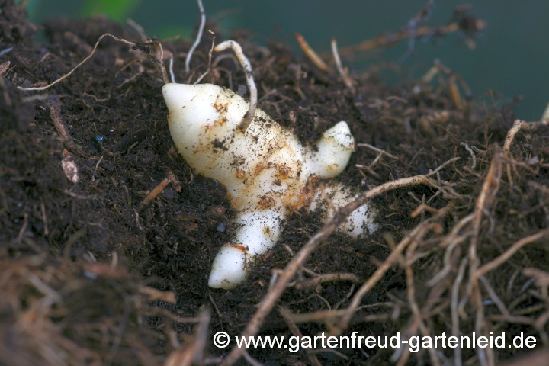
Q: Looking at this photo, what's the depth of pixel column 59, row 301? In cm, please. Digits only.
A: 9.6
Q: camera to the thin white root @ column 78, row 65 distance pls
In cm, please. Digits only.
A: 12.6
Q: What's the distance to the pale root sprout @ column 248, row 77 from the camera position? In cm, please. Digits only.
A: 12.5
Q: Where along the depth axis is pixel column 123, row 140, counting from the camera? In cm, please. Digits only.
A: 13.2
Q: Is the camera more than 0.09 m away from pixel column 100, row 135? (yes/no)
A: yes
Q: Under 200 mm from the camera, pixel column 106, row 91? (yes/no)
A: yes
